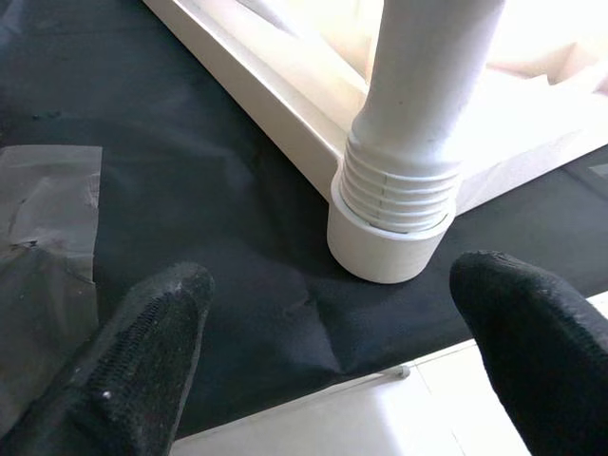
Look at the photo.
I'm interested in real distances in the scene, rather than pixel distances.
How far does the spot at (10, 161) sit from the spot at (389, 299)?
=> about 8.5 inches
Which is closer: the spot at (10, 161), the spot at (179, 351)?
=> the spot at (179, 351)
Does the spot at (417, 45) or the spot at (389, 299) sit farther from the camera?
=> the spot at (389, 299)
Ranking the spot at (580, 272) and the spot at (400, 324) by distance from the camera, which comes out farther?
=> the spot at (580, 272)
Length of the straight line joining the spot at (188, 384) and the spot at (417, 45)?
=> about 4.0 inches
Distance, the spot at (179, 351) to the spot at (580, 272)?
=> about 7.8 inches
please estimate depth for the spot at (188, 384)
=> about 3.4 inches
